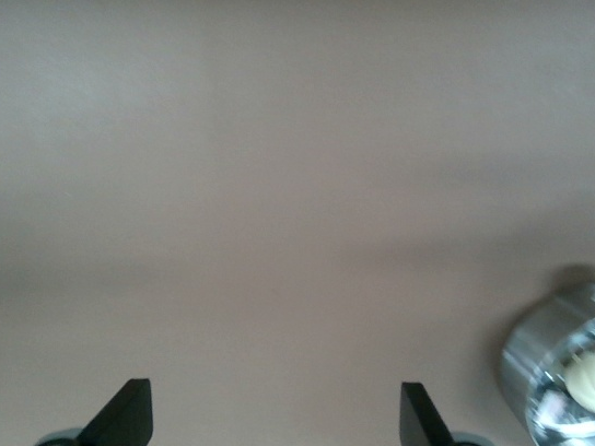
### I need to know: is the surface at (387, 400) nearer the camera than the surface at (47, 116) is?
no

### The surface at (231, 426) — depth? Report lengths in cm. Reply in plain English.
Looks like 59.3 centimeters.

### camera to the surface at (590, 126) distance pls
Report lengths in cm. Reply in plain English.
That's 48.6 centimeters.

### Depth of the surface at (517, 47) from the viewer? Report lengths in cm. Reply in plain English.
I'd say 46.6 centimeters.

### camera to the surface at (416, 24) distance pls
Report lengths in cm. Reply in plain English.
The surface at (416, 24) sits about 46.2 centimeters away.

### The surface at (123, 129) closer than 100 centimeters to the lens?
yes

